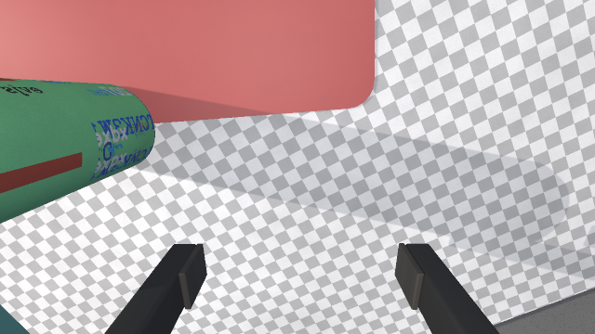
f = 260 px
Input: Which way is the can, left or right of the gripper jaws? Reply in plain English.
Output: To bring the tool in line with the can, nudge it left.
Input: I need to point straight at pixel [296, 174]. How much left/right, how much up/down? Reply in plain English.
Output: For a straight-on approach to pixel [296, 174], shift the end effector 0.3 cm to the left and 0.6 cm up.
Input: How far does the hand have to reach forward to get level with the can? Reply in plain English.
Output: For the fingertips to be even with the can, the arm must advance 1.3 cm.
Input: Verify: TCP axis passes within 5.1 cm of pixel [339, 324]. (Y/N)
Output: N.
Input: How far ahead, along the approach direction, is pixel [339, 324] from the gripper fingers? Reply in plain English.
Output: Along where the gripper points, the separation between its tips and pixel [339, 324] is 7.4 cm.
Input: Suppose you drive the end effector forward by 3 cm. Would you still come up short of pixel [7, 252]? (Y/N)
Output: Y.
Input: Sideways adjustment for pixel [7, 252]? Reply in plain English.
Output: Measured left/right from the fingertips, pixel [7, 252] sits 22.0 cm to the left.
